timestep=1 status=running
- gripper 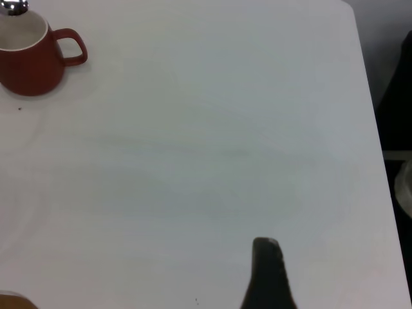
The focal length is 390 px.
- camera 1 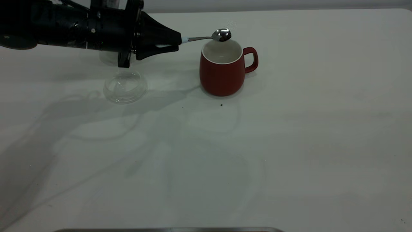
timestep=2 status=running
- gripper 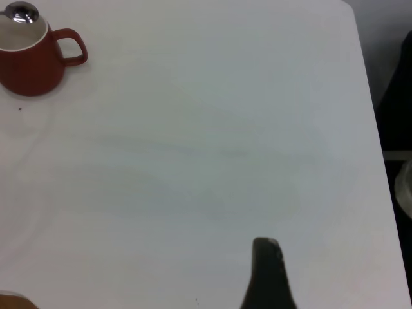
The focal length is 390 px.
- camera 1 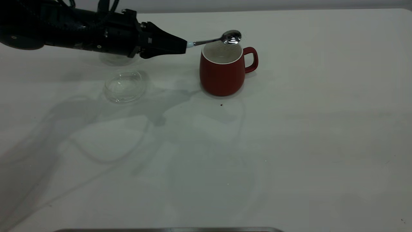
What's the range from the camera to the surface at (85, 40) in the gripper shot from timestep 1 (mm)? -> 621 mm
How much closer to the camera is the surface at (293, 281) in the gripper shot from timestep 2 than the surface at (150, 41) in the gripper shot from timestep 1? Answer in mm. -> 176 mm
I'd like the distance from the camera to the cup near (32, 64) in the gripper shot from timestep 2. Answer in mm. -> 503 mm
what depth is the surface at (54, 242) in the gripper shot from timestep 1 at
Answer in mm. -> 459 mm
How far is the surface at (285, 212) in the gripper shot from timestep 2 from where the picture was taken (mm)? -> 495 mm
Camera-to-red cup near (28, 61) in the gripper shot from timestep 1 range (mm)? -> 497 mm
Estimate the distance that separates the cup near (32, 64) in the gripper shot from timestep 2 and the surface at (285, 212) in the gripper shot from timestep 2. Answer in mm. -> 372 mm
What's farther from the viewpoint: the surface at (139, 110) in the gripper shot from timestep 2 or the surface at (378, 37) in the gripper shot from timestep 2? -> The surface at (378, 37) in the gripper shot from timestep 2
